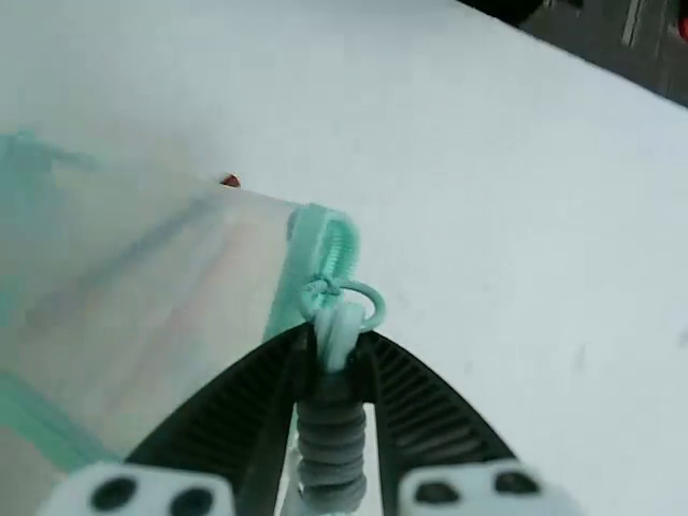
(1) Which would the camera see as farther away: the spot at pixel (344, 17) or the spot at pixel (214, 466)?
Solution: The spot at pixel (344, 17).
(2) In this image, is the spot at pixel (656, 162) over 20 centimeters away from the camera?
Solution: Yes.
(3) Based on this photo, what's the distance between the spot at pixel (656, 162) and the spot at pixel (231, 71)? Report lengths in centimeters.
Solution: Roughly 31.1 centimeters.
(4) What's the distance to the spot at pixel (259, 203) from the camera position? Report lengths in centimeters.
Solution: Roughly 30.2 centimeters.
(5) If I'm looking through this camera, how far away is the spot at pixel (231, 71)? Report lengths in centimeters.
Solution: Roughly 30.8 centimeters.
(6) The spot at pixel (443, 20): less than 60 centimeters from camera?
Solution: Yes.
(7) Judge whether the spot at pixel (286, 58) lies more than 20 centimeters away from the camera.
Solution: Yes.
